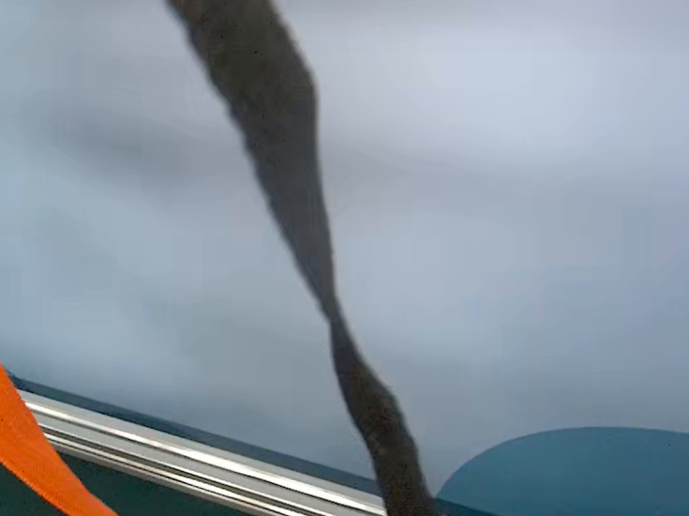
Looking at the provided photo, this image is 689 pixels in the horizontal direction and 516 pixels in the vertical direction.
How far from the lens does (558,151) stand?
1.321ft

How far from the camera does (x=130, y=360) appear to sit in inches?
20.92

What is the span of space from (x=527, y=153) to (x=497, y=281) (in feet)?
0.259

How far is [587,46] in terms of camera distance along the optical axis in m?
0.377

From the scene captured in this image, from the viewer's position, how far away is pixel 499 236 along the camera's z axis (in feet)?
1.414

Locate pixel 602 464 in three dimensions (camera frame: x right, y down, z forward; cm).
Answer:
(16.6, 13.6, 50.3)

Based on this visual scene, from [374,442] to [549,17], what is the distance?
11.06 inches

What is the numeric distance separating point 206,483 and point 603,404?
0.980 ft

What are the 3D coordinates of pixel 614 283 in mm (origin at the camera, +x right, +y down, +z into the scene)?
(146, 17, 436)

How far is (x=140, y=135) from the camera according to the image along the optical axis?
1.397 feet

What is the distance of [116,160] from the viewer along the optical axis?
0.438 m

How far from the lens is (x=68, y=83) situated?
41.2 centimetres

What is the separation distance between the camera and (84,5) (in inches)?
15.24

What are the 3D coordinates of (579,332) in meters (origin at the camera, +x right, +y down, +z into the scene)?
(0.135, 0.046, 0.456)

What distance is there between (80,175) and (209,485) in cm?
27.6

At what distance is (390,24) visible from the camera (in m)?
0.379
